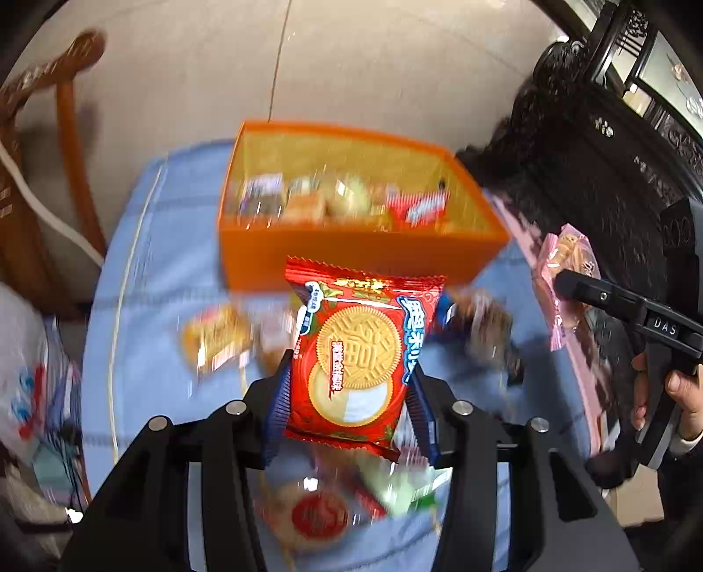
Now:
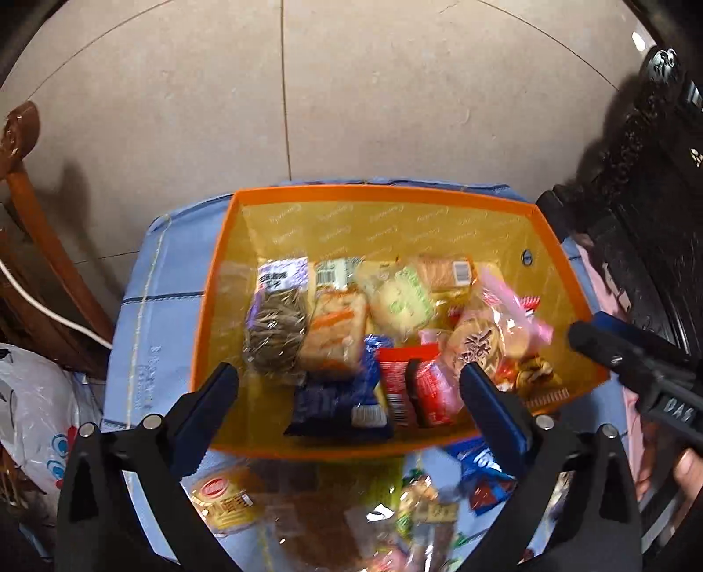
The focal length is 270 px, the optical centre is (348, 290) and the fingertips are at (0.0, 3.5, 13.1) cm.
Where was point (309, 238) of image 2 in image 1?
[285, 162]
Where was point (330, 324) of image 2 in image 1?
[301, 205]
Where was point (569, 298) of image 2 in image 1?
[482, 215]
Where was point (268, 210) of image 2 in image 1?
[262, 137]
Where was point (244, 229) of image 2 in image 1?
[242, 150]
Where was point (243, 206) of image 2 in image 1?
[246, 132]
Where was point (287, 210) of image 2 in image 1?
[274, 139]
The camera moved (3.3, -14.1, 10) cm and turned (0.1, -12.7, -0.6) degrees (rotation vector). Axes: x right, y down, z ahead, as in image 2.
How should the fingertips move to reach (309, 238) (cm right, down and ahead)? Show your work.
Match in image 1: (285, 162)
Lens distortion: too large to triangulate
Depth by eye ~ 29.0 cm
Right of the camera = (x - centre x) * depth / focal length = (309 - 348) * 29.0 / 270 = -4.2 cm
Down from the camera = (y - centre y) * depth / focal length = (238 - 290) * 29.0 / 270 = -5.6 cm
Offset = (right, down, depth) - fingertips = (-4.2, -5.6, 29.0) - (0.0, 3.5, 13.1) = (-4.2, -9.1, 15.9) cm
Between the fingers? no
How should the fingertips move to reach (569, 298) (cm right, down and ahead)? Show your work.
Match in image 1: (482, 215)
Lens distortion: too large to triangulate
Depth by eye ~ 21.1 cm
Right of the camera ~ 22.9 cm
Down from the camera ~ 0.9 cm
Offset = (right, down, depth) - fingertips = (22.9, 0.9, 21.1) - (0.0, 3.5, 13.1) = (22.9, -2.6, 8.0) cm
Between the fingers? no
